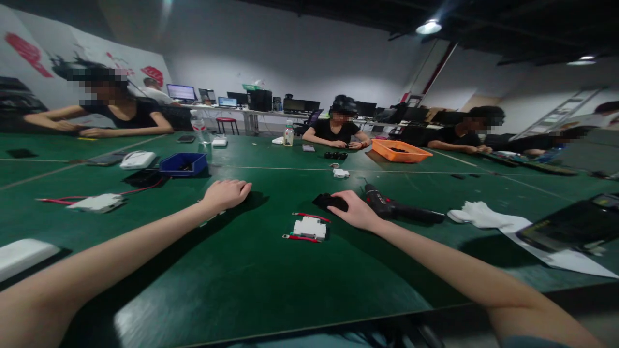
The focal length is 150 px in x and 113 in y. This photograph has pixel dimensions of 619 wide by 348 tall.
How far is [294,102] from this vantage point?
11.138 feet

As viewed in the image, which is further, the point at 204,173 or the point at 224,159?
the point at 224,159

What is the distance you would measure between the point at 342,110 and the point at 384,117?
2756mm

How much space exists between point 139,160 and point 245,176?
42.0cm

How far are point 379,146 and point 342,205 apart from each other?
2.848 ft

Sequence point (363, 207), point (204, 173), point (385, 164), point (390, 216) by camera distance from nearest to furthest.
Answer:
1. point (363, 207)
2. point (390, 216)
3. point (204, 173)
4. point (385, 164)

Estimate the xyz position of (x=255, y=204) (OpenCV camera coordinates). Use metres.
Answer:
(-0.151, 0.112, 0.443)

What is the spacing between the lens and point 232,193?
0.393m

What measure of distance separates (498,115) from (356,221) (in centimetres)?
190.0

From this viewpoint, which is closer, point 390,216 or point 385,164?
point 390,216

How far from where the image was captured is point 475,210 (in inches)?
19.22

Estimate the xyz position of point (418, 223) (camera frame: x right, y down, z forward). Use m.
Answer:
(0.307, 0.172, 0.417)

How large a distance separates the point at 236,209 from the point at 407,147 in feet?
3.981

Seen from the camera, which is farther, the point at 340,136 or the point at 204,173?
the point at 340,136

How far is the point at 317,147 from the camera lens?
40.80 inches

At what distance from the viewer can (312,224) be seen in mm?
376

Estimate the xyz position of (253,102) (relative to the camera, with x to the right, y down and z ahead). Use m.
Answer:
(-1.020, -1.885, 2.885)

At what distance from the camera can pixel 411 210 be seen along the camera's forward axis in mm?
436

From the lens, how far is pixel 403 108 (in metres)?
3.073

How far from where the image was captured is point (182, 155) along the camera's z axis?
1.951 ft

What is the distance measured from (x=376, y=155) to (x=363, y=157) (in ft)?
0.432

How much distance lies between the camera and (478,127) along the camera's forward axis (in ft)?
4.683

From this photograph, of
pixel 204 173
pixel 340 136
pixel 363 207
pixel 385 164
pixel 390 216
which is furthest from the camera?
pixel 340 136
